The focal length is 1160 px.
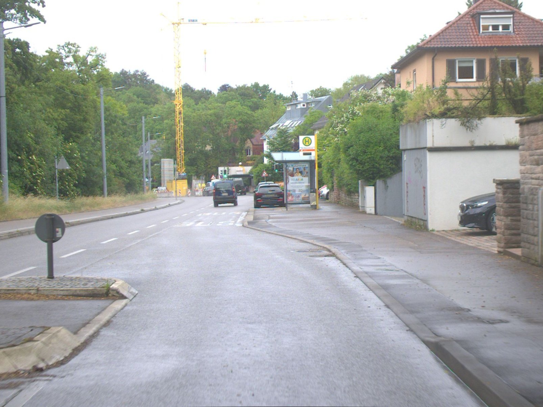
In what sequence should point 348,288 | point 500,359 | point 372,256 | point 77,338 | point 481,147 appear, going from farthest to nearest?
point 481,147
point 372,256
point 348,288
point 77,338
point 500,359

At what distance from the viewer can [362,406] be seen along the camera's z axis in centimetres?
795

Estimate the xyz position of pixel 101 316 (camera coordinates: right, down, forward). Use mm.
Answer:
(-1839, 1226, 12641)

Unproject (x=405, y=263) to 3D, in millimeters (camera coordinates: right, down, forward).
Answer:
(2356, 1042, 20423)

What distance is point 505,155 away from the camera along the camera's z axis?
30.6 metres

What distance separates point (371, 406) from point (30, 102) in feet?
197

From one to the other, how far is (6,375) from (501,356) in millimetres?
3893

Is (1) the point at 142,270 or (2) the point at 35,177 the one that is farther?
(2) the point at 35,177

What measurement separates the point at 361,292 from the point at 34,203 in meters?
39.6

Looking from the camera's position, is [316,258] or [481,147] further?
[481,147]

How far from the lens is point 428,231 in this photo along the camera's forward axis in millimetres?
30652

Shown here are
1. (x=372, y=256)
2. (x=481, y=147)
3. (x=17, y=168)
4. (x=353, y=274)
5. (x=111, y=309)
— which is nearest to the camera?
(x=111, y=309)

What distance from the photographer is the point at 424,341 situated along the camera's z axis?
36.4ft

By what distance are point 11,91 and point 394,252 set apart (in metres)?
41.7

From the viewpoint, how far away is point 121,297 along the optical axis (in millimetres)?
14808

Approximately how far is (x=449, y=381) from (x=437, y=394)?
2.32 feet

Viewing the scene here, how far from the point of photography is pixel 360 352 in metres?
10.4

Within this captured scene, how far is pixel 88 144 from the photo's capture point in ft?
244

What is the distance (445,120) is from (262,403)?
77.0 feet

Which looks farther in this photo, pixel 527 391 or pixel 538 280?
pixel 538 280

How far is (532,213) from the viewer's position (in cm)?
1966

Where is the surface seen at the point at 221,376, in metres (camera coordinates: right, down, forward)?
(-0.39, 1.35, 9.18)

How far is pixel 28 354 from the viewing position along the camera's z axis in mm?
9408
